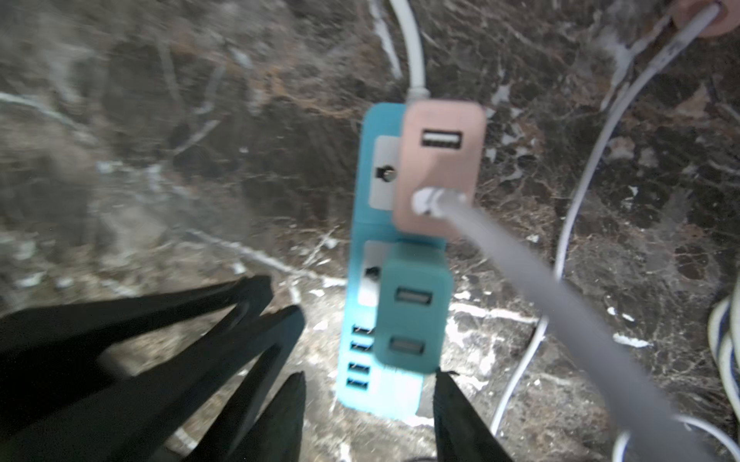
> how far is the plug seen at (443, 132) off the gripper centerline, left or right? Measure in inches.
right: 1
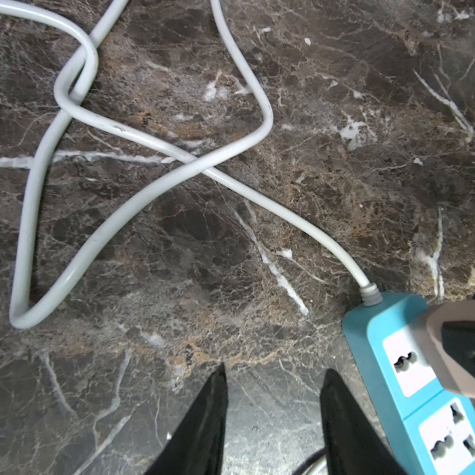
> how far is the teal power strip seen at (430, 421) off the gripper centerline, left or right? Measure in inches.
right: 4
